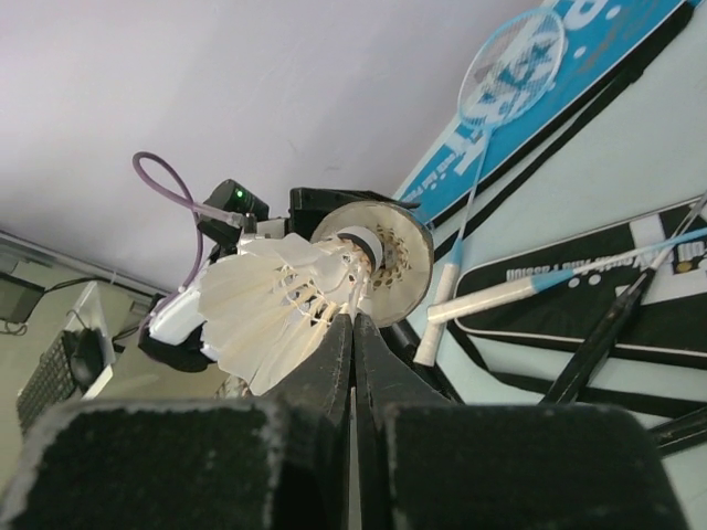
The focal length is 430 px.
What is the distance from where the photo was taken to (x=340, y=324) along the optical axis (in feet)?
0.41

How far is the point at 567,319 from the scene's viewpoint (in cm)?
50.7

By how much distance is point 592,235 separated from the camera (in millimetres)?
525

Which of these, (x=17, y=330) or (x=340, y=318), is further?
(x=17, y=330)

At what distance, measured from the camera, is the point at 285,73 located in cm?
77.2

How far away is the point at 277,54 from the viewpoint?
75.1 centimetres

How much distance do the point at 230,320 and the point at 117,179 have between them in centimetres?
72.9

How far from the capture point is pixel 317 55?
77.2 centimetres

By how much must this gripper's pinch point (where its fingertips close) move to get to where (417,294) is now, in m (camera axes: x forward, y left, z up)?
(0.094, -0.034, 0.002)

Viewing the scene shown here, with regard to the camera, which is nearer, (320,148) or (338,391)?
(338,391)

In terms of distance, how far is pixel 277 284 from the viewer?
0.589 feet

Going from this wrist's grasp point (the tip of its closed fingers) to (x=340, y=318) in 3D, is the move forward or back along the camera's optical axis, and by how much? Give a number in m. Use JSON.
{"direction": "back", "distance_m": 0.020}

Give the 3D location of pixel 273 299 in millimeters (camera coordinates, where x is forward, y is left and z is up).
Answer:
(178, 35, -13)

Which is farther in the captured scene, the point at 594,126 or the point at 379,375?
the point at 594,126

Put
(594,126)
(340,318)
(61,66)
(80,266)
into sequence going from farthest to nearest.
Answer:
(80,266), (61,66), (594,126), (340,318)

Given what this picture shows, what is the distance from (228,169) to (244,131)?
0.264 feet

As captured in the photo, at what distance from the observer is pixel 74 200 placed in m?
0.76

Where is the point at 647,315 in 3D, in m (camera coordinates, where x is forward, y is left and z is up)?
(0.446, -0.302, -0.050)

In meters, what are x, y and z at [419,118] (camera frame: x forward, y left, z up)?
(0.896, -0.127, 0.310)

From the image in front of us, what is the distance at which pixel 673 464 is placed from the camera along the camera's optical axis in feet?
1.28

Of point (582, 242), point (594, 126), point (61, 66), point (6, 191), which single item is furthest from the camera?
point (6, 191)

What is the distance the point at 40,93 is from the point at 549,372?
0.84 m

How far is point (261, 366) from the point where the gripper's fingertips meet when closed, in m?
0.05

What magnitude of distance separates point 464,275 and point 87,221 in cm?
68.0

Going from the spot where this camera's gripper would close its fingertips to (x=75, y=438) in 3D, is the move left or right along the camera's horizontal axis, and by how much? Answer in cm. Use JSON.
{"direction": "left", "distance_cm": 2.0}

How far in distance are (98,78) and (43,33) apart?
83mm

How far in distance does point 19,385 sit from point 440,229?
92.7cm
